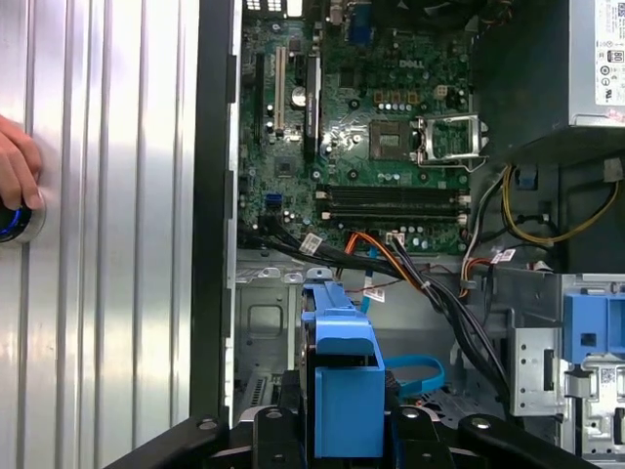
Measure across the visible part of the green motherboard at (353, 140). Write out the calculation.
True span ≈ 21.1 cm
Edge pixels: (347, 236), (360, 38)
Span in the image = sqrt((360 - 347)^2 + (236 - 38)^2) = 198 px
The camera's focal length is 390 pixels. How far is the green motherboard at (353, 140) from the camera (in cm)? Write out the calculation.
Distance from the camera = focal length * true span / span in the image = 390 * 21.1 / 198 = 41.6 cm
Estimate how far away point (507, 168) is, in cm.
40.3
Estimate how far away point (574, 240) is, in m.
0.389
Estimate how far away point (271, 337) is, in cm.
41.6
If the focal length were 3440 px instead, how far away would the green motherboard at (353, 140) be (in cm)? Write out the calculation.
Distance from the camera = focal length * true span / span in the image = 3440 * 21.1 / 198 = 366.6 cm
